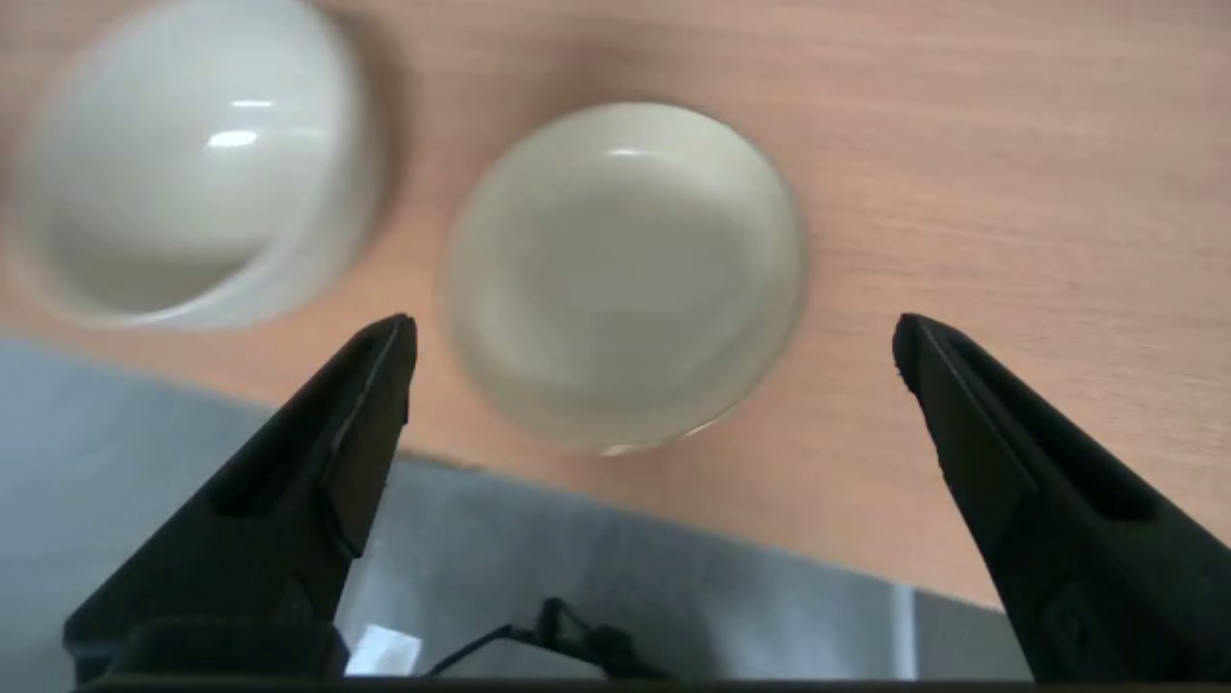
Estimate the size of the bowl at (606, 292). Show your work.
Actual size ≈ 15.5 cm
Edges: (495, 405), (753, 146)
Apparent size = √((753 - 495)² + (405 - 146)²) = 366 px
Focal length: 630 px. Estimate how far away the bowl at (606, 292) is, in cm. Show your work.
Distance = focal length · actual size / apparent size = 630 · 15.5 / 366 = 26.7 cm
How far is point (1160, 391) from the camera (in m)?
0.22
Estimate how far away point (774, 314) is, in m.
0.25
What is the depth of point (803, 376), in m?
0.25
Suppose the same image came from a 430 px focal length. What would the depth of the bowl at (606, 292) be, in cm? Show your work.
Distance = focal length · actual size / apparent size = 430 · 15.5 / 366 = 18.2 cm
